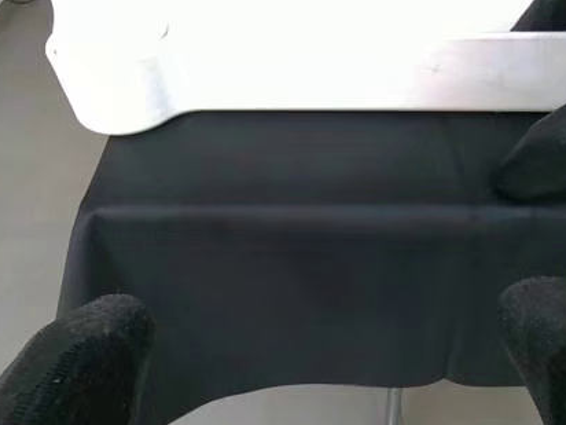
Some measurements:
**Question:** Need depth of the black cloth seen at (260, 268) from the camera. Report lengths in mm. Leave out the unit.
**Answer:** 241

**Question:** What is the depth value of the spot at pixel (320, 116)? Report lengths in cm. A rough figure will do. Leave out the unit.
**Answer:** 26

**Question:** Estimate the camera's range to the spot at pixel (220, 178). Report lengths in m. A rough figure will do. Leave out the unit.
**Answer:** 0.24

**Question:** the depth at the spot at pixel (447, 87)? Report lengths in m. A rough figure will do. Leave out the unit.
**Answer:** 0.24

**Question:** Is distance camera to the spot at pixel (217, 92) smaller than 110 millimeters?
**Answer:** No.

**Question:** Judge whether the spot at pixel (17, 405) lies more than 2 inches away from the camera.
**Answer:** Yes.

